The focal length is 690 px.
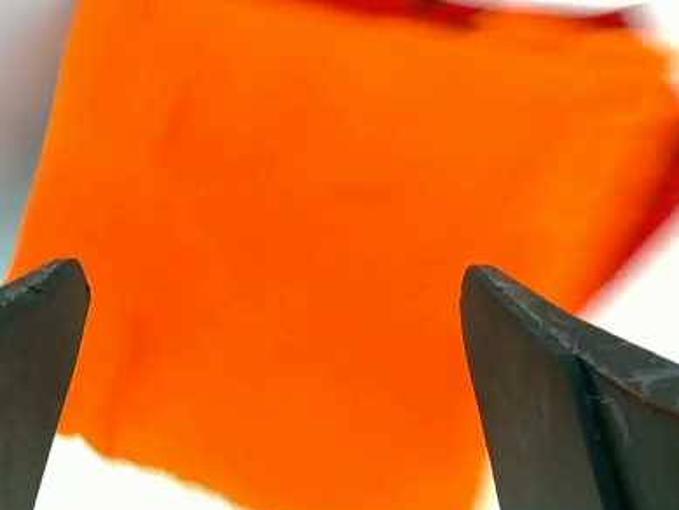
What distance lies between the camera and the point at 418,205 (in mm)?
239

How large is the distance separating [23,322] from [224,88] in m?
0.148

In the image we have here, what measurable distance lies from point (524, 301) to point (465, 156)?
0.125 m

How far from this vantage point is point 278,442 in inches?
9.78

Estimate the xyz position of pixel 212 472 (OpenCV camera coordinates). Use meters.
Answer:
(-0.047, 0.079, 0.254)

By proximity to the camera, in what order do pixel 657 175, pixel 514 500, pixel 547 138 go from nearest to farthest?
pixel 514 500, pixel 547 138, pixel 657 175

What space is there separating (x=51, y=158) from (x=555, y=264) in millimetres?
180

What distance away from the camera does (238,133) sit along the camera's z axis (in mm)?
245

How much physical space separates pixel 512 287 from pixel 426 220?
11.2 cm

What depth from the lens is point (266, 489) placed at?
0.251 meters

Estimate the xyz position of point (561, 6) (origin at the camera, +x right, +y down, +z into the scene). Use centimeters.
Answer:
(9.5, -10.7, 29.2)

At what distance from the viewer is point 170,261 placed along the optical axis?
0.245 meters

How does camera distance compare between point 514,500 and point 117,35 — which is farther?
point 117,35

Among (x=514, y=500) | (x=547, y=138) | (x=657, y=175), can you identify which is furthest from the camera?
(x=657, y=175)

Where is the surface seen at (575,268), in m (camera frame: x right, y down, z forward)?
(0.080, 0.004, 0.240)

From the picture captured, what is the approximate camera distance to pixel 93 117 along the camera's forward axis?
23.8cm

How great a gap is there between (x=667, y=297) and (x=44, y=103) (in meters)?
0.268

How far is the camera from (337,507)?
24.8 cm

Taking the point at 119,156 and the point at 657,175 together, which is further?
the point at 657,175

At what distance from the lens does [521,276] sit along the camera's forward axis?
23.6cm

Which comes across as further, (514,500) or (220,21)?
(220,21)

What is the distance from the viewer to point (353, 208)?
243 millimetres

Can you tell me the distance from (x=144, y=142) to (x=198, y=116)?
0.071 ft
